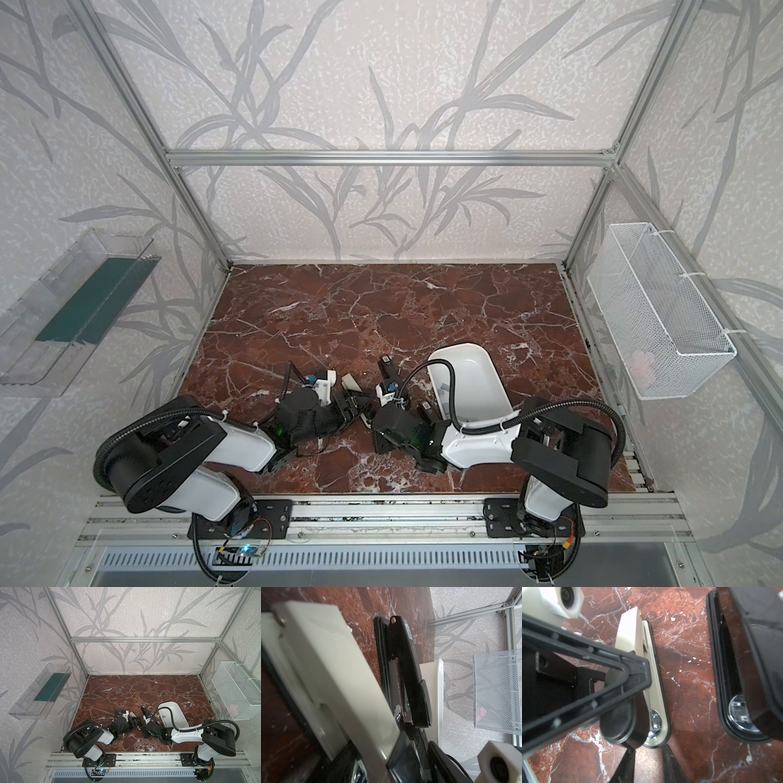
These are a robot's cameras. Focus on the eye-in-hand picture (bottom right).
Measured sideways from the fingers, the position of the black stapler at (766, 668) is 2.3 in right.
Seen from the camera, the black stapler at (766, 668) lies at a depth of 2.1 in.
